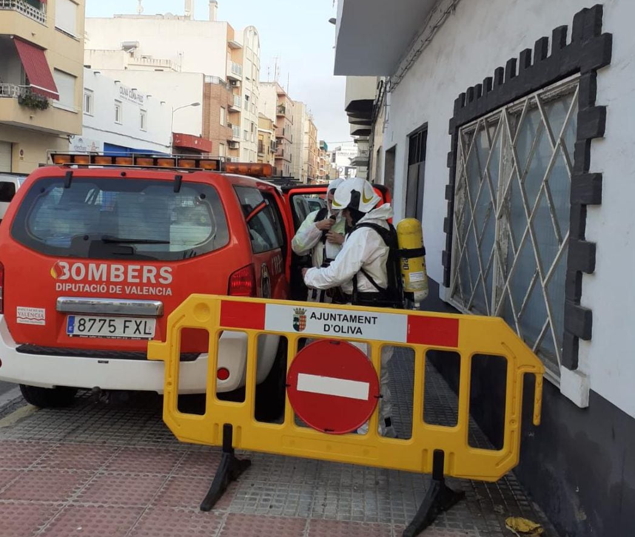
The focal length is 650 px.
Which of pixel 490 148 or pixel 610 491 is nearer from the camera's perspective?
pixel 610 491

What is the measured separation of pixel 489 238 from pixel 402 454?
2411mm

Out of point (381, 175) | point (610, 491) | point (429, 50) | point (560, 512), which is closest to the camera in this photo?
point (610, 491)

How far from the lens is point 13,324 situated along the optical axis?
13.4 ft

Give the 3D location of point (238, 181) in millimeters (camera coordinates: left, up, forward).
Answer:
(565, 617, 4609)

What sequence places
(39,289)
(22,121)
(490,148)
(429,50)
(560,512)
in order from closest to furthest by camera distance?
(560,512), (39,289), (490,148), (429,50), (22,121)

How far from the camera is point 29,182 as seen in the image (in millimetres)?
4289

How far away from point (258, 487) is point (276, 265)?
1841 millimetres

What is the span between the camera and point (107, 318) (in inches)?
159

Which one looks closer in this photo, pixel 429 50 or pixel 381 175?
pixel 429 50

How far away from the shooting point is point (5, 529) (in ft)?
10.5

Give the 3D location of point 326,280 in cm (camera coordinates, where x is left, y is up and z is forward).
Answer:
(-6, -8, 425)

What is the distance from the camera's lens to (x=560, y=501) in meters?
3.31

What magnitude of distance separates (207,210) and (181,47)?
190 ft

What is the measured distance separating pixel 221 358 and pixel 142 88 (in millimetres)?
50999

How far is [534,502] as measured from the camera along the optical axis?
3683 millimetres

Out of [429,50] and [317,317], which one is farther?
[429,50]

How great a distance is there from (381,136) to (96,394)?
42.8 feet

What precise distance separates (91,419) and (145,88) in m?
50.1

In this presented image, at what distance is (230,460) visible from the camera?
379cm

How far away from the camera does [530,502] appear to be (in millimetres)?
3715

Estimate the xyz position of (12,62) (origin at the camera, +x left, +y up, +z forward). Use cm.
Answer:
(1168, 787, 2483)

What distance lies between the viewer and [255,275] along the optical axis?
422 centimetres
